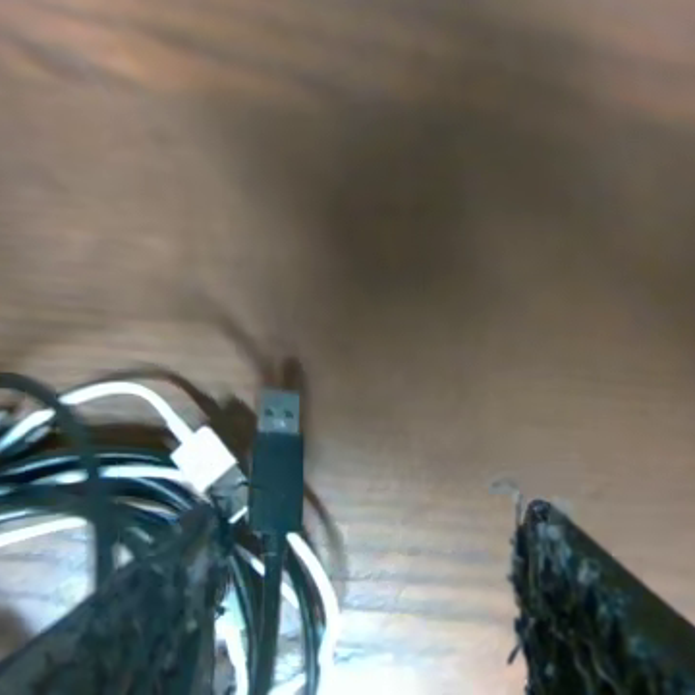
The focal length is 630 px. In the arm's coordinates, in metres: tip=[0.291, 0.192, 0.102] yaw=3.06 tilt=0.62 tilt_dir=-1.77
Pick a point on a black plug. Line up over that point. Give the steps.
Black plug: at (277, 443)
Spot straight below the gripper: (332, 514)
Error right in the image ≈ -0.017 m
Error up in the image ≈ 0.022 m
Image right, in the arm's axes = (cos(yaw), sin(yaw)) = (cos(3.06), sin(3.06)) = (-0.997, 0.082)
Image up, in the arm's axes = (-sin(yaw), cos(yaw)) = (-0.082, -0.997)
Move = error right * image right + error up * image up = -0.017 * (-0.997, 0.082) + 0.022 * (-0.082, -0.997) = (0.015, -0.023) m
Target = tip + move = (0.291, 0.192) + (0.015, -0.023) = (0.306, 0.169) m
Distance to move = sqrt(0.015^2 + (-0.023)^2) = 0.027 m
Lined up before moving (within 0.02 m)? 0.027 >= 0.02, so no
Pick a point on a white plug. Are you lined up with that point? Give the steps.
White plug: at (205, 466)
Spot straight below the gripper: (332, 514)
Error right in the image ≈ -0.037 m
Error up in the image ≈ 0.015 m
Image right, in the arm's axes = (cos(yaw), sin(yaw)) = (cos(3.06), sin(3.06)) = (-0.997, 0.082)
Image up, in the arm's axes = (-sin(yaw), cos(yaw)) = (-0.082, -0.997)
Move = error right * image right + error up * image up = -0.037 * (-0.997, 0.082) + 0.015 * (-0.082, -0.997) = (0.036, -0.018) m
Target = tip + move = (0.291, 0.192) + (0.036, -0.018) = (0.327, 0.174) m
Distance to move = sqrt(0.036^2 + (-0.018)^2) = 0.040 m
Lined up (within 0.02 m)? 0.040 >= 0.02, so no
